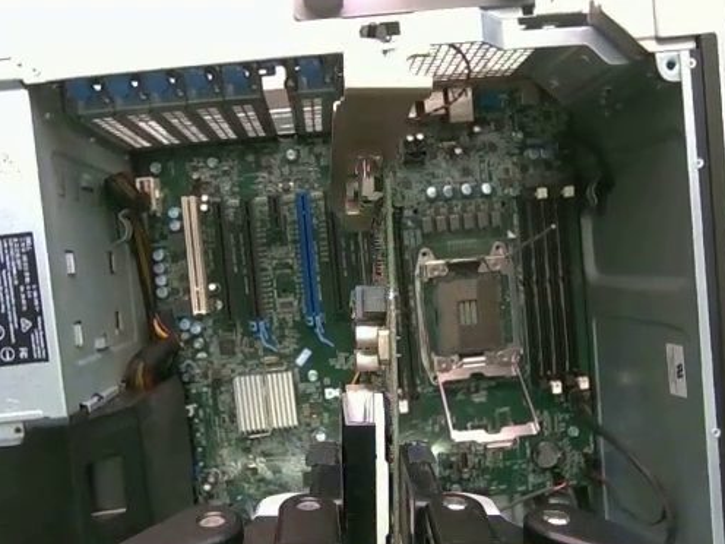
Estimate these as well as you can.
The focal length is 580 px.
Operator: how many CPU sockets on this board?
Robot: Just one
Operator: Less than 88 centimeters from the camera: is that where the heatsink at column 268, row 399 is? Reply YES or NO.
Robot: YES.
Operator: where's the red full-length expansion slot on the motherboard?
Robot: No red one, it's blue
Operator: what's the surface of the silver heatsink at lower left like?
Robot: It's ridged, with parallel fins running along it.
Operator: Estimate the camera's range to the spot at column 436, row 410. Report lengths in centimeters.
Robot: 43.4 centimeters or so.
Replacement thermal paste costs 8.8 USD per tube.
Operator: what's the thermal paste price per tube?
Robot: It's 8.8 USD per tube.
